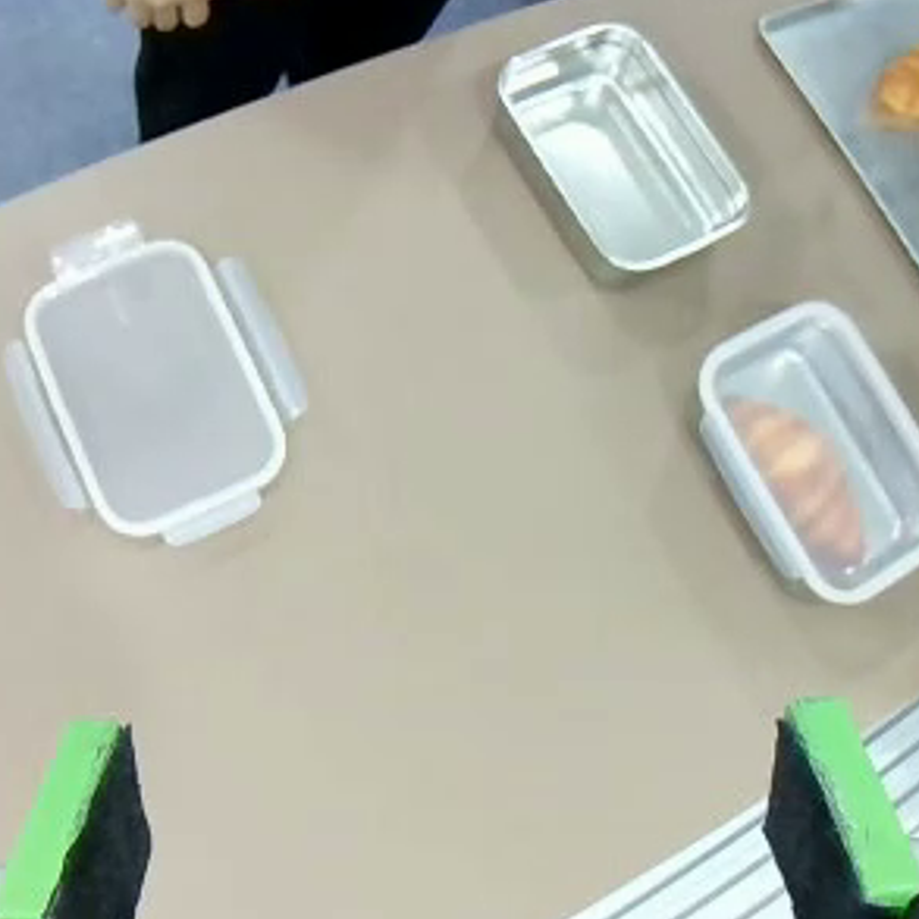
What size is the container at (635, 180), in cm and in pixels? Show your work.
Physical span ~ 18.4 cm
Edge pixels: (547, 47), (686, 256)
Apparent span = sqrt((686 - 547)**2 + (256 - 47)**2) = 251 px
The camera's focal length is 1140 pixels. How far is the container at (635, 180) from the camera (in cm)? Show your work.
Distance from the camera = focal length * physical span / apparent span = 1140 * 18.4 / 251 = 83.6 cm
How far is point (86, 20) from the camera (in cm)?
180.2
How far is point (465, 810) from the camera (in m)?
0.678
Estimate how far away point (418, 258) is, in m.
0.782
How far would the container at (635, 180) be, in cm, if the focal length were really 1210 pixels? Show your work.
Distance from the camera = focal length * physical span / apparent span = 1210 * 18.4 / 251 = 88.7 cm
